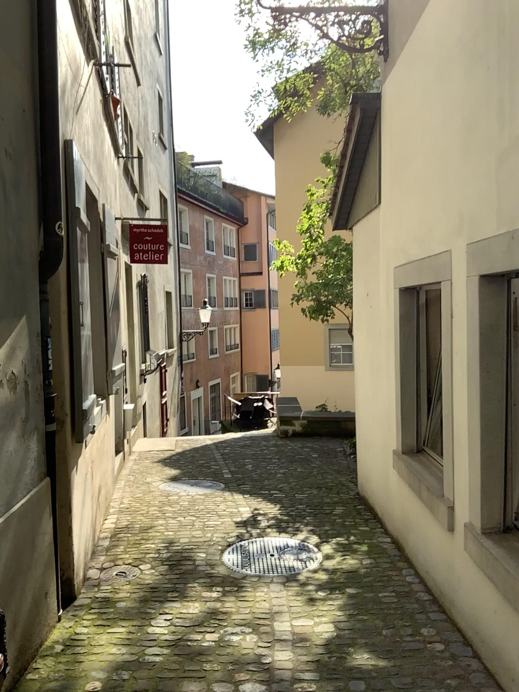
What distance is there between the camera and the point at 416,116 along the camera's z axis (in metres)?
3.49

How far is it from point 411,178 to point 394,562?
254cm

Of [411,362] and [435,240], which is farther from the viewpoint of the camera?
[411,362]

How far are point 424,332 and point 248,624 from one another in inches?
89.0

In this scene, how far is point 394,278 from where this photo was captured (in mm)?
4031

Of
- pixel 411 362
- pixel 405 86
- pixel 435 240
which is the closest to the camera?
pixel 435 240

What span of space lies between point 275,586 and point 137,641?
996 millimetres

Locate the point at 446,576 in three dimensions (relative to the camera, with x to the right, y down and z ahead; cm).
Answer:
(100, 125, 310)

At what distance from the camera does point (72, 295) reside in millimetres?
3414

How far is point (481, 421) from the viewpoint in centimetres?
258

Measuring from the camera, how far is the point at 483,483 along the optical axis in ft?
8.47

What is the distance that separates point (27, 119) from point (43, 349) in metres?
1.17

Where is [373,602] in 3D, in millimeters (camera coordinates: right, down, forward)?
(639, 1471, 3277)

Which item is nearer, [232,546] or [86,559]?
[86,559]

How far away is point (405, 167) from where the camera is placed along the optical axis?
3.75 meters

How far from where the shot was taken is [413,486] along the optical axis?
372cm

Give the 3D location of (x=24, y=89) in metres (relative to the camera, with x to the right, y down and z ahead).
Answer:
(-1.16, -1.25, 2.83)

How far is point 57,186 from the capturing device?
3066 millimetres

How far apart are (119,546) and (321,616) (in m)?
1.91

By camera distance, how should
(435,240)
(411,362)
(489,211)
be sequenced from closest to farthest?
(489,211) → (435,240) → (411,362)

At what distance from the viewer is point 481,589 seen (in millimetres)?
2582

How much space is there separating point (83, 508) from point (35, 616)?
1.14m
